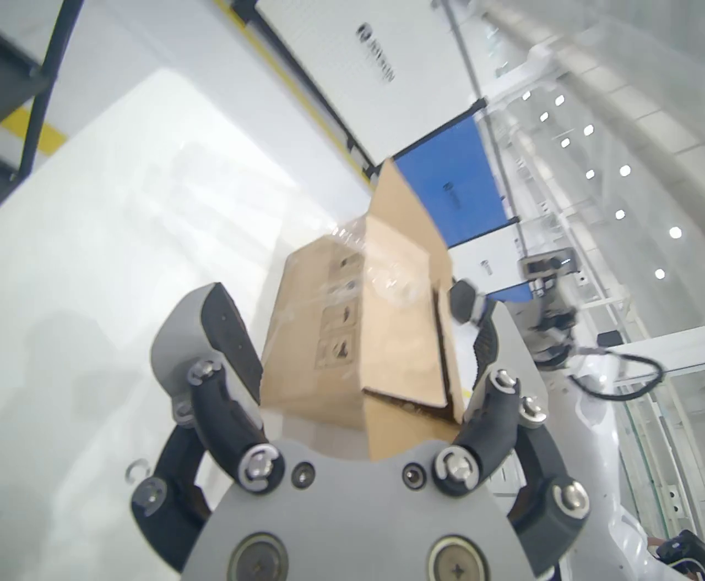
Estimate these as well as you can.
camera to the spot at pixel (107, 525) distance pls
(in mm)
177 mm
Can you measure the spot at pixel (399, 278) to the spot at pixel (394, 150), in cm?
242.9 cm
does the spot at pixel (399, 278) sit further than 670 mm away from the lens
no
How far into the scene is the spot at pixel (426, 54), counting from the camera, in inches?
69.6 in
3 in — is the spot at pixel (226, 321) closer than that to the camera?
no
